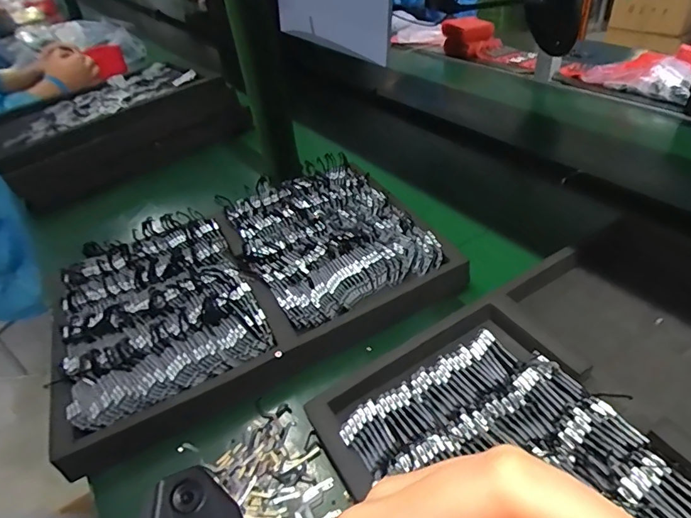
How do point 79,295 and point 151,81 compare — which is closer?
point 79,295

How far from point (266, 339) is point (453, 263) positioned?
0.22 m

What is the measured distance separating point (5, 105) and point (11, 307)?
529mm

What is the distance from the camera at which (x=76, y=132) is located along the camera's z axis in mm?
770

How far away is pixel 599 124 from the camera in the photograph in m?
0.98

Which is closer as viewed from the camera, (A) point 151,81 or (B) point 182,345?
(B) point 182,345

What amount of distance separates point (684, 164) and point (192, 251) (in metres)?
0.90

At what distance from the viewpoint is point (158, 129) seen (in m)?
0.86

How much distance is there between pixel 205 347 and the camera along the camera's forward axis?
456 mm

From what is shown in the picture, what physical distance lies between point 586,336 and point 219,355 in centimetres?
35.5

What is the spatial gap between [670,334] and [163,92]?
3.079 ft

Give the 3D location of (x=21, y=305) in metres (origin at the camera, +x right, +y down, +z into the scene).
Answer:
(-0.835, 0.121, 1.228)

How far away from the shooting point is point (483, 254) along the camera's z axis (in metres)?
0.61

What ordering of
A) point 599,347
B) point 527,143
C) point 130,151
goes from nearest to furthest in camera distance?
point 599,347 → point 130,151 → point 527,143

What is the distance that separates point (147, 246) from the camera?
0.60m

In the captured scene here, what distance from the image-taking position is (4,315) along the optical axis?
122.2 cm

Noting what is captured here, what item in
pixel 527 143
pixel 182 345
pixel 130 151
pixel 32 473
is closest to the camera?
pixel 182 345

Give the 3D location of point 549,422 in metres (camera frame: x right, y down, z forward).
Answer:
(0.160, 0.127, 0.347)

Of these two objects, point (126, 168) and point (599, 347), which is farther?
point (126, 168)

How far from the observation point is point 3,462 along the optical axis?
1320mm

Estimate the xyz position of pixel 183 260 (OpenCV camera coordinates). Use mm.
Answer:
(-194, 2, 561)

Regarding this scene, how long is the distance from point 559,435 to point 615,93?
0.88m

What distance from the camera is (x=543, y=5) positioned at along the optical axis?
92.0 cm
